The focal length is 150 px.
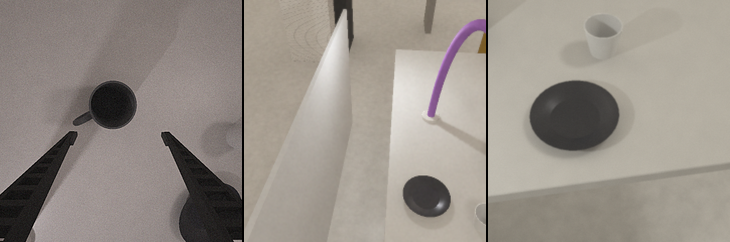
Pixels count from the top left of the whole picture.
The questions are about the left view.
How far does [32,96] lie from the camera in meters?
0.285

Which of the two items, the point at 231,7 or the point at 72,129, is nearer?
the point at 72,129

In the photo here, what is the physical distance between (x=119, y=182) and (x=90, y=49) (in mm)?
299

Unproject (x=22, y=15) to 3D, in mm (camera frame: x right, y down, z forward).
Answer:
(-178, -189, 261)

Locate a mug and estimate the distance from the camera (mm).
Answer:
(110, 106), 313 mm

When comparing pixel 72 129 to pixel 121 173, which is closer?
pixel 72 129

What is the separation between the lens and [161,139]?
353 mm

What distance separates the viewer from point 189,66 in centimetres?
33.7

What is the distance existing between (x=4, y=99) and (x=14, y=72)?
0.054 metres

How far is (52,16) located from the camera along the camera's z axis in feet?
0.886

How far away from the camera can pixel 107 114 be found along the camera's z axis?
315 mm

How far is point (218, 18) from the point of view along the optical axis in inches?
13.09

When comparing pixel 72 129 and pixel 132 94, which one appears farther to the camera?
pixel 72 129

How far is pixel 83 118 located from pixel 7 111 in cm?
16.6

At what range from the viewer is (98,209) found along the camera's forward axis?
35.1cm

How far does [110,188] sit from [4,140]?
244 millimetres

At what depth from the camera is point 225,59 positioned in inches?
13.87

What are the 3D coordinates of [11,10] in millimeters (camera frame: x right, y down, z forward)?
(-194, -196, 256)
